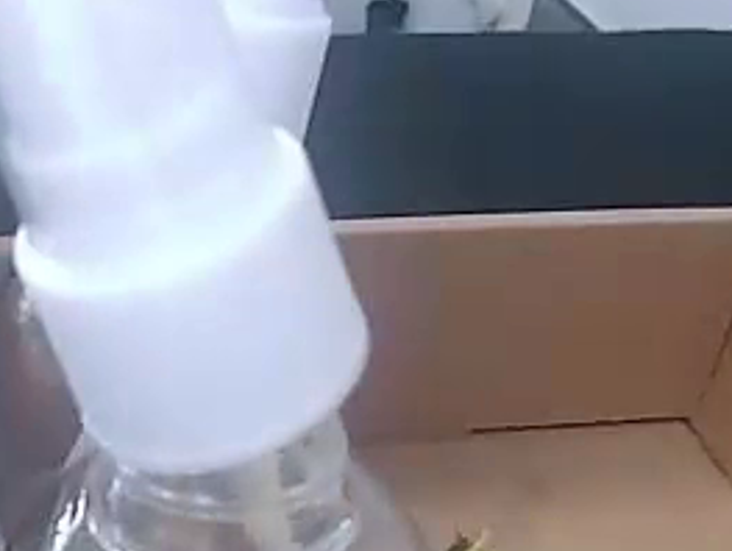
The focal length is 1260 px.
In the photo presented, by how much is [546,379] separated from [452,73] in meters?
0.213

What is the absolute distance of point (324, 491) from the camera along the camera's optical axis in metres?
0.107

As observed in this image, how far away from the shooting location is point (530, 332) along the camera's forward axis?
269 millimetres

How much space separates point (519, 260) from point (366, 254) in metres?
0.031

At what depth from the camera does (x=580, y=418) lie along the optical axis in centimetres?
29.2

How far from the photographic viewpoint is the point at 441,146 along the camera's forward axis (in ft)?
1.387

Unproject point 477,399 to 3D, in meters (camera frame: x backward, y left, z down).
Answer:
(-0.279, -0.023, 0.027)

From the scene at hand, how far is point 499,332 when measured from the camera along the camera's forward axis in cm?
26.7

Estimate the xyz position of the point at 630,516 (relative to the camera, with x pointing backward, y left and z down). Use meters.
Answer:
(-0.277, -0.054, 0.050)

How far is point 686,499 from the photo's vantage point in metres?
0.284

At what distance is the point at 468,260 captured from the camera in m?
0.252

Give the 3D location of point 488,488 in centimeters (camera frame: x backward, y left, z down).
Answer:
(-27.5, -2.5, 4.5)

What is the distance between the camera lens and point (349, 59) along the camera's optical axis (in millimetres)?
469

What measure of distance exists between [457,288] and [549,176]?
16.8 cm

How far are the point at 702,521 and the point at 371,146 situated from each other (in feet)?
0.581

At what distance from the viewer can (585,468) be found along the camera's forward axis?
28.6cm

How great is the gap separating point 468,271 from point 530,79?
0.773ft

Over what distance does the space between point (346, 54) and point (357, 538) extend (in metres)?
0.379
